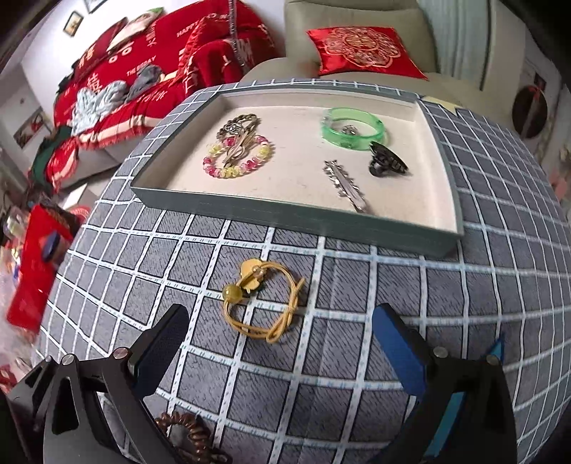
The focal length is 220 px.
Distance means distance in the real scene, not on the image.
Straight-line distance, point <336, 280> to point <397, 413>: 10 centimetres.
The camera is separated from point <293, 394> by 11 centimetres.
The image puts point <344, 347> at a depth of 12 centimetres.
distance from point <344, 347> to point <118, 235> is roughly 25 centimetres
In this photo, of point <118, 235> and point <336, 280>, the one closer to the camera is point <336, 280>.
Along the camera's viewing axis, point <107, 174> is 131 centimetres out.
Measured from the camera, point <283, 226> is 16 centimetres away.
